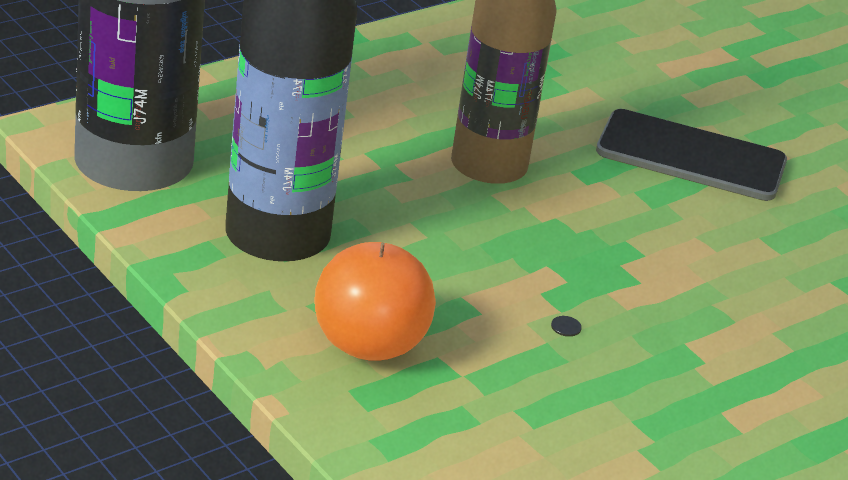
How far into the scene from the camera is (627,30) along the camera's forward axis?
1773 mm

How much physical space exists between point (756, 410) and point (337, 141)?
33.7 cm

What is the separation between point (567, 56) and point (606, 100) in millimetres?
71

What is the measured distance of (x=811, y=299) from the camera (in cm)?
147.8

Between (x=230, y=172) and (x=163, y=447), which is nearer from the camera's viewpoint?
(x=230, y=172)

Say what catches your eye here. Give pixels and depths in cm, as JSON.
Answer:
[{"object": "coin", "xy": [566, 326], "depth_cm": 141.2}]

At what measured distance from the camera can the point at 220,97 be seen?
5.260 ft

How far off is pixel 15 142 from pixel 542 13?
1.317 ft

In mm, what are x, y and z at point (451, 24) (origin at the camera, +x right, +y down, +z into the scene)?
(23, -184, 1744)

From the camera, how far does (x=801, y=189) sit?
1597mm

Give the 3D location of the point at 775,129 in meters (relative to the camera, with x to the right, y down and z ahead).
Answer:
(0.287, -0.090, 1.667)

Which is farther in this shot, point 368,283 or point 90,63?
point 90,63

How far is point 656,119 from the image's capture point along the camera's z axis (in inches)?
64.60

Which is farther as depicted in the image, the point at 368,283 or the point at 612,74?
the point at 612,74

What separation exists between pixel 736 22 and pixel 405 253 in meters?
0.584

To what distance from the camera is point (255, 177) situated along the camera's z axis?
1401 millimetres

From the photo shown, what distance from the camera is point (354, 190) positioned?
1.520 m

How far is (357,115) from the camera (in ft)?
5.270
